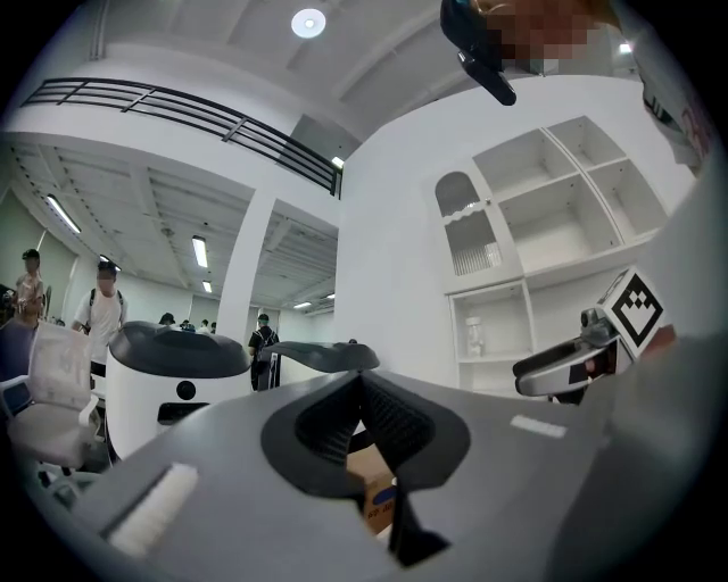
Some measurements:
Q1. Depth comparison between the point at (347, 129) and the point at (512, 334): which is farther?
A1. the point at (347, 129)

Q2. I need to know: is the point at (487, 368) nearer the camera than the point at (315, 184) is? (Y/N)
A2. Y

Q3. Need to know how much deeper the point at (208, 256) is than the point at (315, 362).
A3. 2.0 m

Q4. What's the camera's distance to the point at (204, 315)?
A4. 4.7 m

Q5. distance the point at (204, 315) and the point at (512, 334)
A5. 7.3 m

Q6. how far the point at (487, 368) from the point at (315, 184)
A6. 2.7 m

